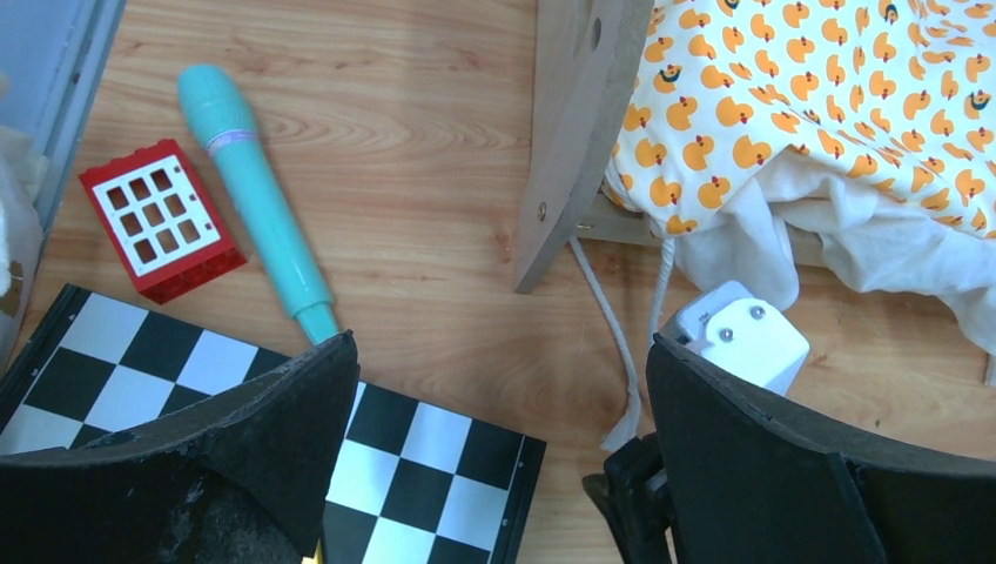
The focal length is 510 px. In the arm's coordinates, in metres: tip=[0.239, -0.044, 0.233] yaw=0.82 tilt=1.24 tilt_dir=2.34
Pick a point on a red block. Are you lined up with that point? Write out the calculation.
Red block: pixel (170, 237)
Going straight down, the gripper lands at: (458, 412)
Offset right in the image ≈ -0.195 m
Offset up in the image ≈ 0.108 m
Image right, in the arm's axes = (cos(yaw), sin(yaw)) = (cos(0.82), sin(0.82)) = (0.682, 0.731)
Image up, in the arm's axes = (-sin(yaw), cos(yaw)) = (-0.731, 0.682)
Move = offset right × image right + offset up × image up = -0.195 × (0.682, 0.731) + 0.108 × (-0.731, 0.682) = (-0.212, -0.069) m
Goal = tip + move = (0.239, -0.044) + (-0.212, -0.069) = (0.027, -0.113) m
Distance to move = √((-0.212)² + (-0.069)²) = 0.223 m
Lined up (within 0.02 m)? 0.223 ≥ 0.02, so no
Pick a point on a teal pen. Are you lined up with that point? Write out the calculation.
Teal pen: pixel (216, 108)
Going straight down, the gripper lands at: (458, 412)
Offset right in the image ≈ -0.180 m
Offset up in the image ≈ 0.204 m
Image right, in the arm's axes = (cos(yaw), sin(yaw)) = (cos(0.82), sin(0.82)) = (0.682, 0.731)
Image up, in the arm's axes = (-sin(yaw), cos(yaw)) = (-0.731, 0.682)
Move = offset right × image right + offset up × image up = -0.180 × (0.682, 0.731) + 0.204 × (-0.731, 0.682) = (-0.272, 0.008) m
Goal = tip + move = (0.239, -0.044) + (-0.272, 0.008) = (-0.033, -0.036) m
Distance to move = √((-0.272)² + 0.008²) = 0.272 m
Lined up (within 0.02 m)? 0.272 ≥ 0.02, so no
